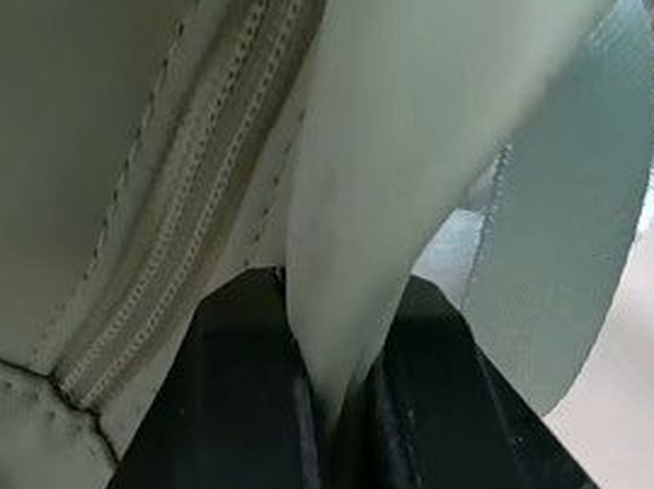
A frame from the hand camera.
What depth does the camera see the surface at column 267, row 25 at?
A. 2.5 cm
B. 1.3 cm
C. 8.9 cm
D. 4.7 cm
C. 8.9 cm
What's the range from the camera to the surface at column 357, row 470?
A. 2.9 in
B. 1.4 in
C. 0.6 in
A. 2.9 in
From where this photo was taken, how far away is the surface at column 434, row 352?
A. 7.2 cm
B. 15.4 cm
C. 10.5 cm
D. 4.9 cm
A. 7.2 cm
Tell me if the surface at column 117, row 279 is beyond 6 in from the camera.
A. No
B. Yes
A. No
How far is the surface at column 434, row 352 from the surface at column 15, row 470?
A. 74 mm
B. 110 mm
A. 74 mm
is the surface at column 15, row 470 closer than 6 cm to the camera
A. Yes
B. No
B. No
